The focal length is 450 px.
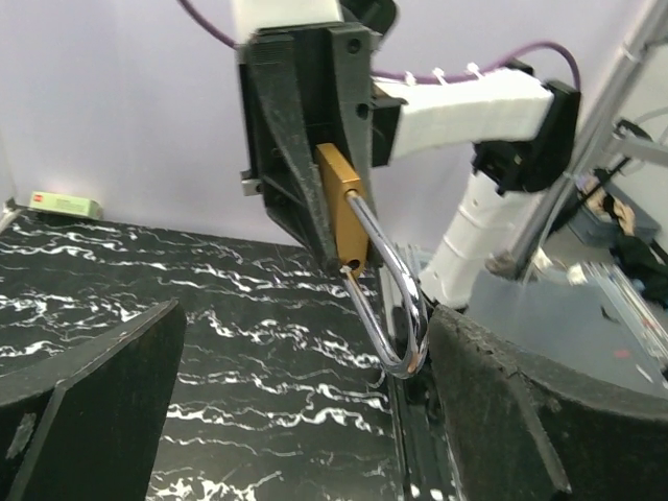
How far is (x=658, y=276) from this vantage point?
7.579 ft

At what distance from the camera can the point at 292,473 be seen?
56.1cm

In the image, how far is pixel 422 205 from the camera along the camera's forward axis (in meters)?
0.922

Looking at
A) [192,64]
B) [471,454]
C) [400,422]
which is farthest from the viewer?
[192,64]

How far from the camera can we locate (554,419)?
0.259 feet

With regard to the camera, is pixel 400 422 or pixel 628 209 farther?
pixel 628 209

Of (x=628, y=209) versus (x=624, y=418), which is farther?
(x=628, y=209)

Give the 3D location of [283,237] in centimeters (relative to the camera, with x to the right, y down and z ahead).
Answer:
(-10.4, -2.6, 91.9)

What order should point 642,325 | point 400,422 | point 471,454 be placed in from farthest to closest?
point 642,325, point 400,422, point 471,454

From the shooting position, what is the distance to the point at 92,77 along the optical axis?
73.5 cm

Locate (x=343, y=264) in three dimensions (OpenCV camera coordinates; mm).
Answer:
(5, 7, 227)

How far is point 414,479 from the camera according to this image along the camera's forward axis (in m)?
0.588

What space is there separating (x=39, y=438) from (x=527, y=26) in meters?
0.821

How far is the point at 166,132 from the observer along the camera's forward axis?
79.5 centimetres

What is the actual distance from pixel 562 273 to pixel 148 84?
36.08 inches

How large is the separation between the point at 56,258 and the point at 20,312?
130 millimetres

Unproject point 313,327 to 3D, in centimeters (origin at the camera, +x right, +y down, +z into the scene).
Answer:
(-3.5, 12.9, 75.8)

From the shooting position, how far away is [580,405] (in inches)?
2.87

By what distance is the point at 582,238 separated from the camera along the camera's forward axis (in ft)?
8.522

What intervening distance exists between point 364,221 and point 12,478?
0.153m

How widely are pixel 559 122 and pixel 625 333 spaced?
0.637 metres

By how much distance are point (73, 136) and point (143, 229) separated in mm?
208
